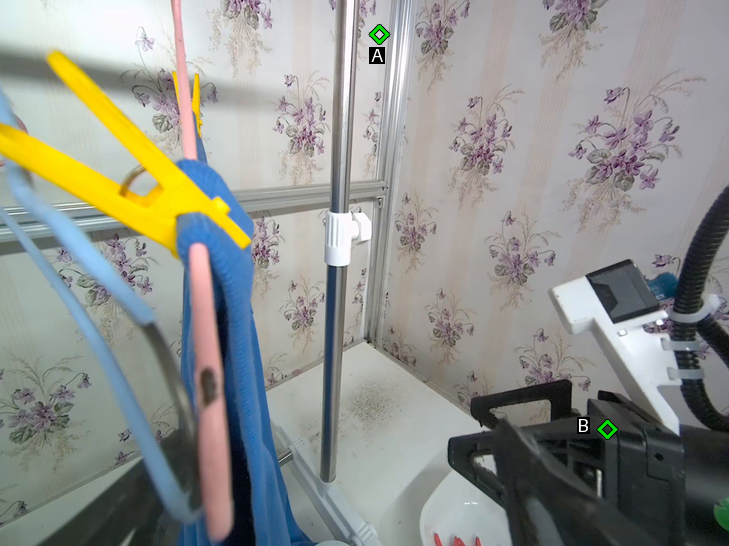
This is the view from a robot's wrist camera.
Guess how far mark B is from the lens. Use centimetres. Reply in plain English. 14.7 cm or so.
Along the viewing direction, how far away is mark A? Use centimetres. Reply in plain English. Looks like 62.3 cm.
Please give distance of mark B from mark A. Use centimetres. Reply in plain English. My estimate is 71.3 cm.
